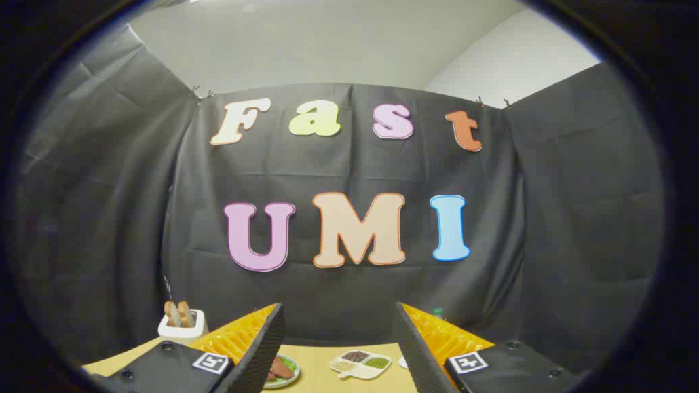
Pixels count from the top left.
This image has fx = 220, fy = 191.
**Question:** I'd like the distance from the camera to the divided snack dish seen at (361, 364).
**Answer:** 46.1 cm.

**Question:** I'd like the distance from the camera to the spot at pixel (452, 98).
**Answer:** 104.3 cm.

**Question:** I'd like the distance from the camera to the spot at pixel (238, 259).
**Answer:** 74.3 cm.

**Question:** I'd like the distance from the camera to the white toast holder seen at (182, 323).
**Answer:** 37.0 cm.

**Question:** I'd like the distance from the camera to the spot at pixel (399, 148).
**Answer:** 92.1 cm.

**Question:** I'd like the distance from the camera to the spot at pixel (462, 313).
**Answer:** 67.6 cm.

